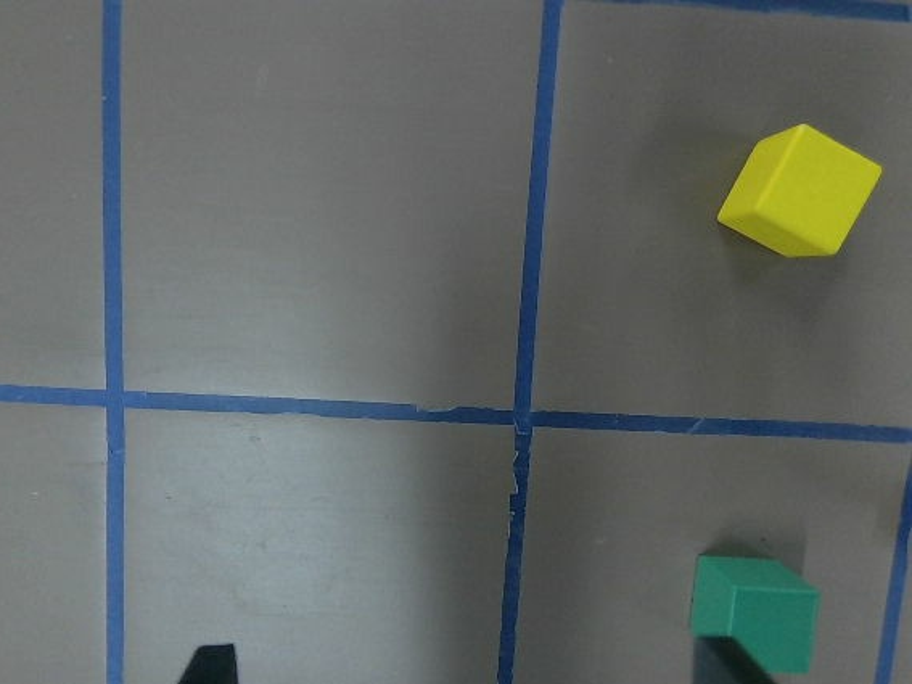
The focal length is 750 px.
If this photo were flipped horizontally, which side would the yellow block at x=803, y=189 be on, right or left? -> Left
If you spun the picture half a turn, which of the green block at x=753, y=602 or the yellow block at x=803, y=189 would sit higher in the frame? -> The green block
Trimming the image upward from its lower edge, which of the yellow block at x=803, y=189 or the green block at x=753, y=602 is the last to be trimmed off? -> The yellow block
